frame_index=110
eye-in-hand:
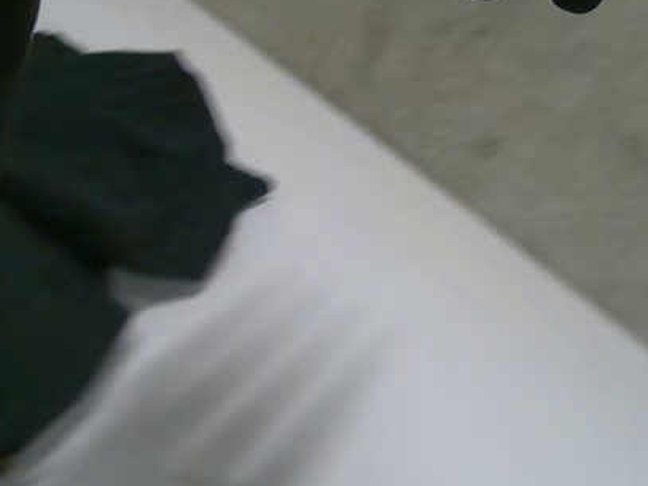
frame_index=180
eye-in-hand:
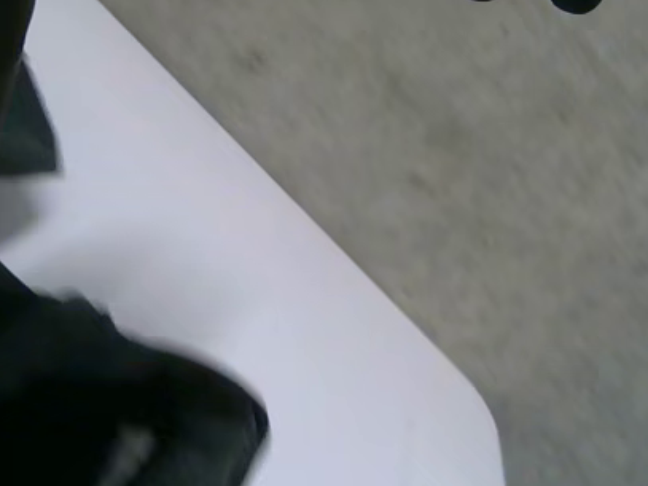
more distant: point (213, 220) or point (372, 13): point (372, 13)
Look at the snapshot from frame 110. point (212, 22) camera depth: 77.1 cm
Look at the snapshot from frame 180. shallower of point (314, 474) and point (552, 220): point (314, 474)
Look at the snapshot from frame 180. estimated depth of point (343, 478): 39.7 cm
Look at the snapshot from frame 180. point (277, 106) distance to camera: 62.8 cm
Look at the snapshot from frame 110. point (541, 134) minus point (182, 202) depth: 25.8 cm
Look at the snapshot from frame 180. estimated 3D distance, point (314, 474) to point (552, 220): 37.0 cm
